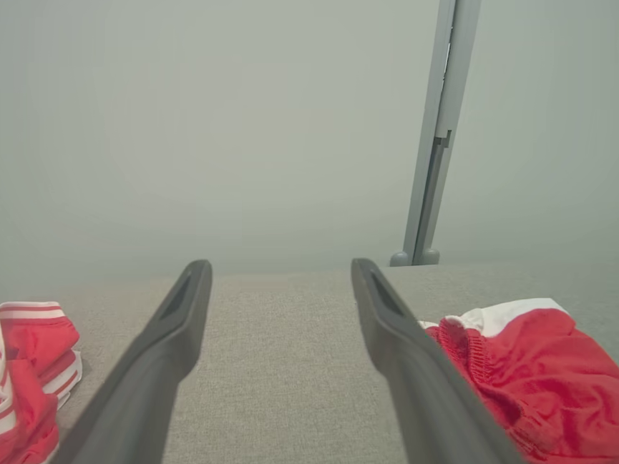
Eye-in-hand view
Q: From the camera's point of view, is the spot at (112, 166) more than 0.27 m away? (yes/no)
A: Yes
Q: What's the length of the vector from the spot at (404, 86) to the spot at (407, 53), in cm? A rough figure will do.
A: 5 cm
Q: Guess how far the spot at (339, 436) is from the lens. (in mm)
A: 245 mm
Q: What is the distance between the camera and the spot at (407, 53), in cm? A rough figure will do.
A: 64 cm
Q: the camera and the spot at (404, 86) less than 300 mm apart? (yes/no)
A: No
